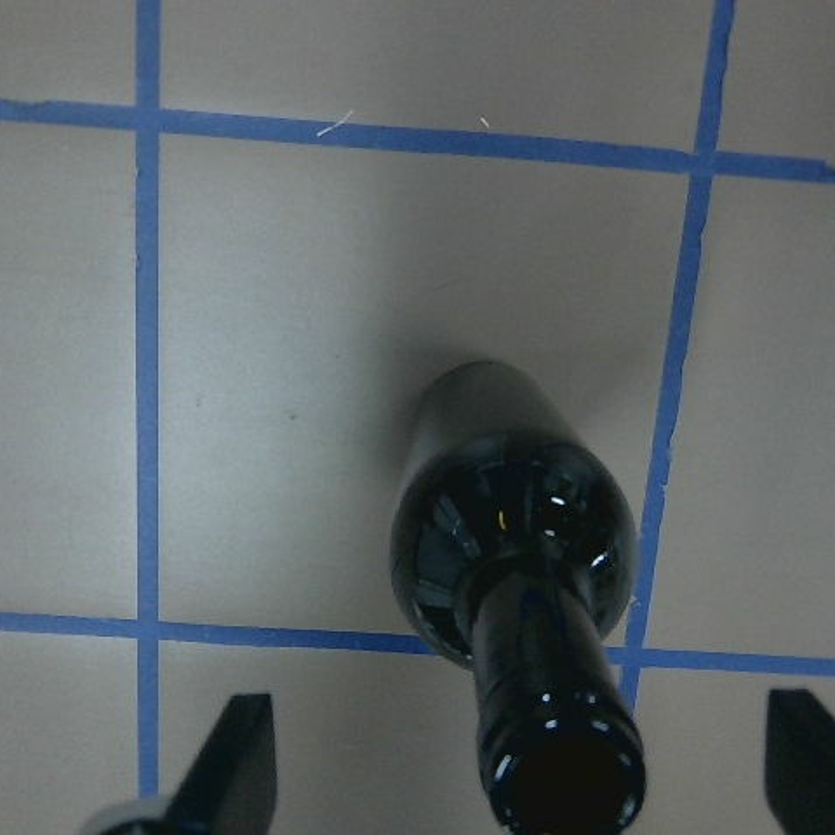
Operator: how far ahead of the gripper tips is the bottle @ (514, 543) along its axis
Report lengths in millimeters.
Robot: 47 millimeters.
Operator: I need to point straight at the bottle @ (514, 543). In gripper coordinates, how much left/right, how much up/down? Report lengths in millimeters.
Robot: Right: 3 millimeters, up: 21 millimeters.
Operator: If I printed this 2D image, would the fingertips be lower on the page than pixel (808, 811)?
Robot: No.
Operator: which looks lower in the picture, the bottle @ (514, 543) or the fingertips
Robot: The fingertips.
